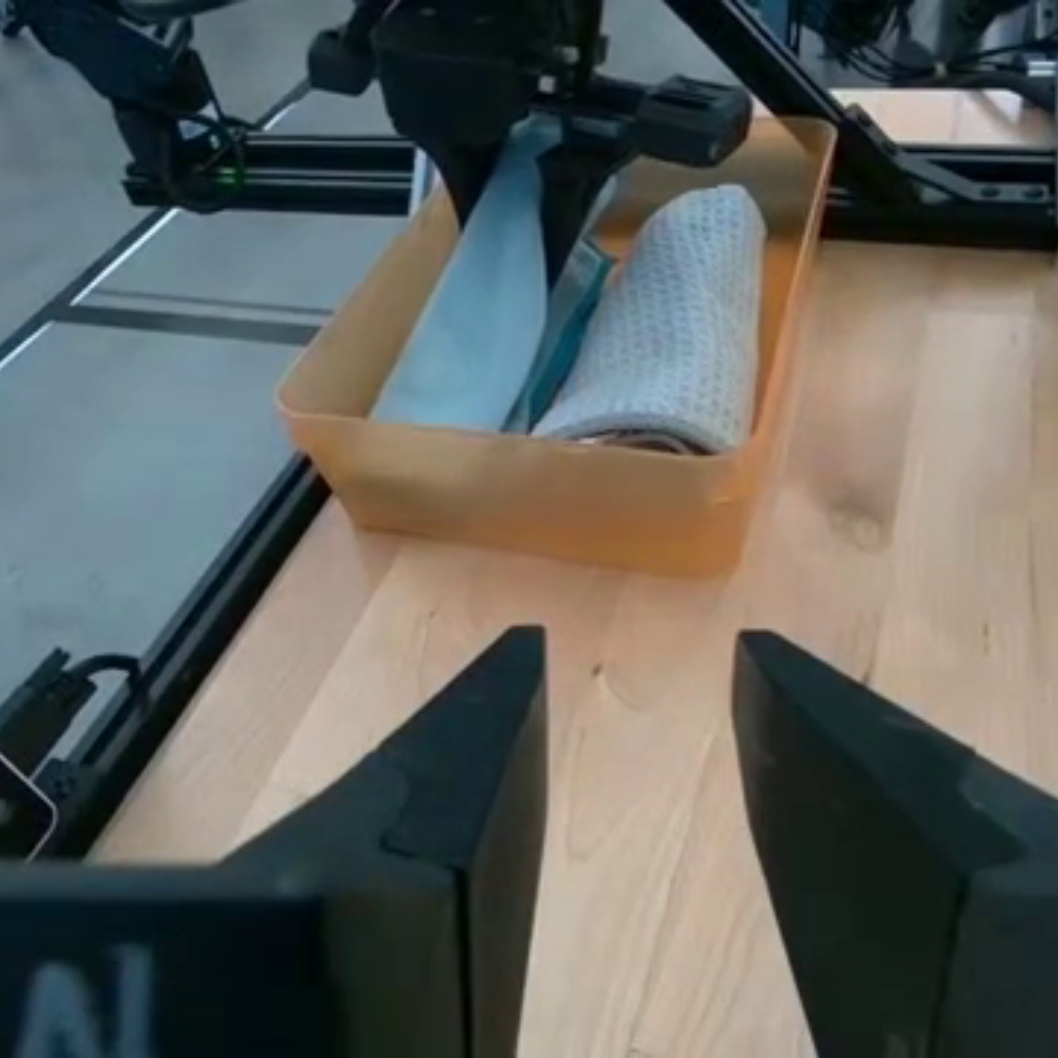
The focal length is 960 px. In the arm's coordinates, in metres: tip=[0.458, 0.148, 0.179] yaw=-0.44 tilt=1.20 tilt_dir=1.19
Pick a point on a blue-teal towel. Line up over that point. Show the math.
Blue-teal towel: pixel (489, 295)
Going straight down, the gripper lands: below the image
Offset right in the image ≈ -0.052 m
Offset up in the image ≈ 0.285 m
Image right, in the arm's axes = (cos(yaw), sin(yaw)) = (cos(-0.44), sin(-0.44)) = (0.905, -0.426)
Image up, in the arm's axes = (-sin(yaw), cos(yaw)) = (0.426, 0.905)
Move = offset right · image right + offset up · image up = -0.052 · (0.905, -0.426) + 0.285 · (0.426, 0.905) = (0.074, 0.280) m
Goal = tip + move = (0.458, 0.148) + (0.074, 0.280) = (0.532, 0.428) m
Length of the move = √(0.074² + 0.280²) = 0.290 m
Lined up before moving (within 0.02 m)? 0.290 ≥ 0.02, so no
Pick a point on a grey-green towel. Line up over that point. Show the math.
Grey-green towel: pixel (662, 318)
Going straight down, the gripper lands: below the image
Offset right in the image ≈ 0.016 m
Offset up in the image ≈ 0.277 m
Image right, in the arm's axes = (cos(yaw), sin(yaw)) = (cos(-0.44), sin(-0.44)) = (0.905, -0.426)
Image up, in the arm's axes = (-sin(yaw), cos(yaw)) = (0.426, 0.905)
Move = offset right · image right + offset up · image up = 0.016 · (0.905, -0.426) + 0.277 · (0.426, 0.905) = (0.132, 0.244) m
Goal = tip + move = (0.458, 0.148) + (0.132, 0.244) = (0.590, 0.392) m
Length of the move = √(0.132² + 0.244²) = 0.277 m
Lined up before moving (within 0.02 m)? 0.277 ≥ 0.02, so no
